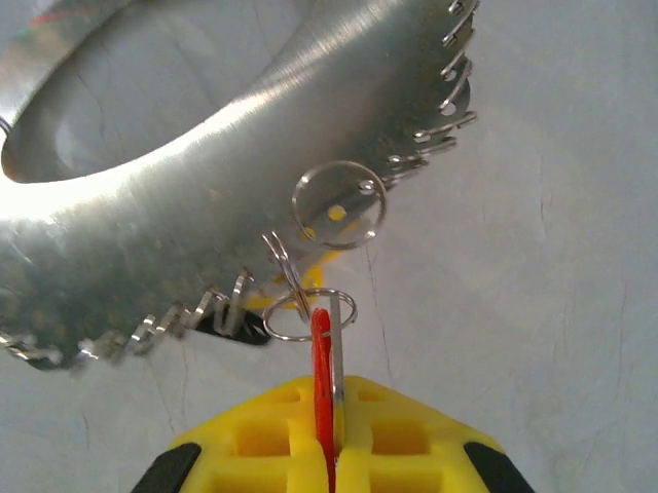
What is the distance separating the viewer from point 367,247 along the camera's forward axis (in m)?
0.170

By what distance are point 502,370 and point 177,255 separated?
159 mm

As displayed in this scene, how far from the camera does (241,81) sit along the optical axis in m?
0.147

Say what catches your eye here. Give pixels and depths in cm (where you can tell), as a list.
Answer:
- black tag (231, 327)
- keyring (297, 282)
- red tag (321, 371)
- yellow tag (320, 271): 16.9 cm

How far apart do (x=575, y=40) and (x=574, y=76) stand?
0.54 inches

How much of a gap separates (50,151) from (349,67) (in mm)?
110

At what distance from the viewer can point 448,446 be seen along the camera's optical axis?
61 mm

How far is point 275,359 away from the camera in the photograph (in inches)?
6.94

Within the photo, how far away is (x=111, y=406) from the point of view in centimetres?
17.1

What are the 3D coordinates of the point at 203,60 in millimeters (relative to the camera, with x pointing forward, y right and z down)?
(144, -43, -67)

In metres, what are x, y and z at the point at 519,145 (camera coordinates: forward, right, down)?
(0.169, 0.082, -0.043)

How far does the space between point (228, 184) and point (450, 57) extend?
9.1cm

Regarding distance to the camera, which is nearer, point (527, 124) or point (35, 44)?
point (35, 44)

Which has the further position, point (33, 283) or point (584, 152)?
point (584, 152)

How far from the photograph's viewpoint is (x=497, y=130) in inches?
6.53

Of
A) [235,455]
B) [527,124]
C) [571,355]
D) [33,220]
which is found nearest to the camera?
[235,455]

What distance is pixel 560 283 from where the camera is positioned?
188 mm

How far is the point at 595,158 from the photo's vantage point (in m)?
0.175
